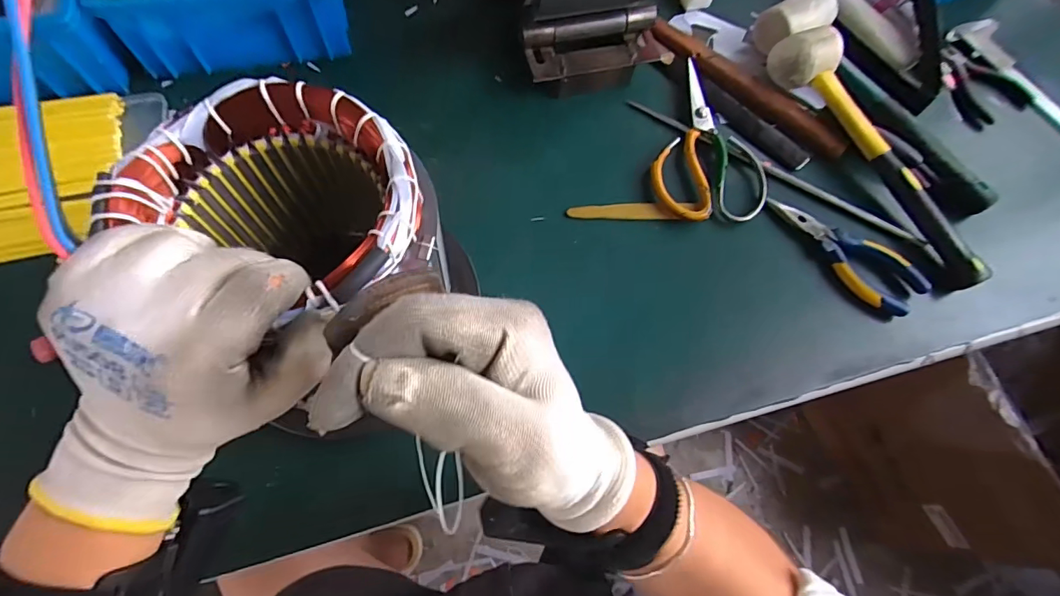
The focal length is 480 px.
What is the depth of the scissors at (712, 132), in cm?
47.0
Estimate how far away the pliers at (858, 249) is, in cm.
44.2
